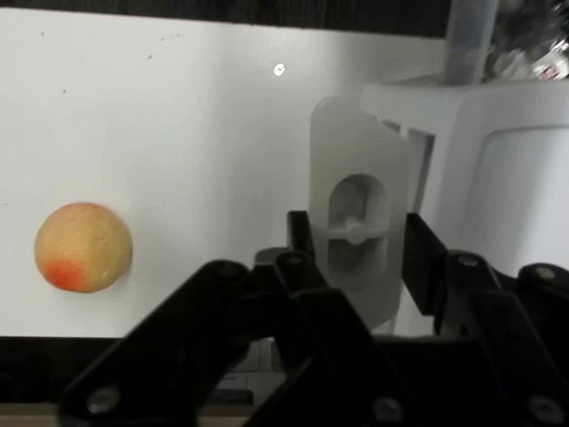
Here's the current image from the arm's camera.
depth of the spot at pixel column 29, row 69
Roughly 13.8 in.
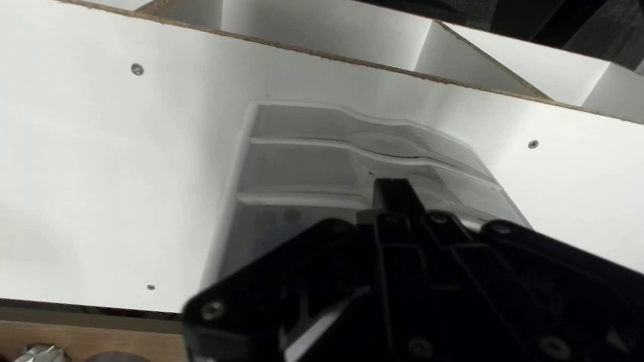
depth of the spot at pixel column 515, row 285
Roughly 3.4 in.
